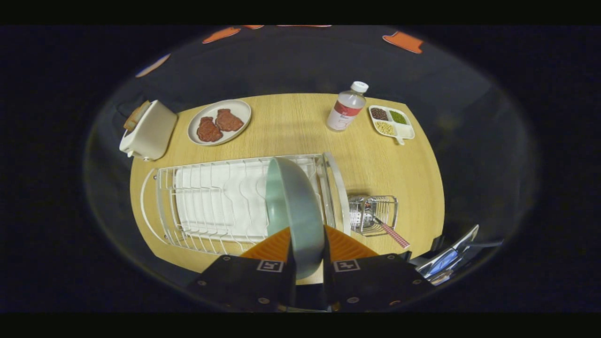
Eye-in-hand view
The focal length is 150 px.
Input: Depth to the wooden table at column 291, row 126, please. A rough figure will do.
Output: Roughly 38 cm.
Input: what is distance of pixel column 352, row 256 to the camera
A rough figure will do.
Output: Maybe 9 cm.
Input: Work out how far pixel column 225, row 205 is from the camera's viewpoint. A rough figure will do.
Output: Pixel column 225, row 205 sits about 31 cm away.
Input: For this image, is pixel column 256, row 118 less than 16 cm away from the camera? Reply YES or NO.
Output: NO
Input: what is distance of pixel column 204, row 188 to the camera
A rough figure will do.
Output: I'd say 32 cm.
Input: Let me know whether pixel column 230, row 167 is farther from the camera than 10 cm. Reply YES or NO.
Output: YES
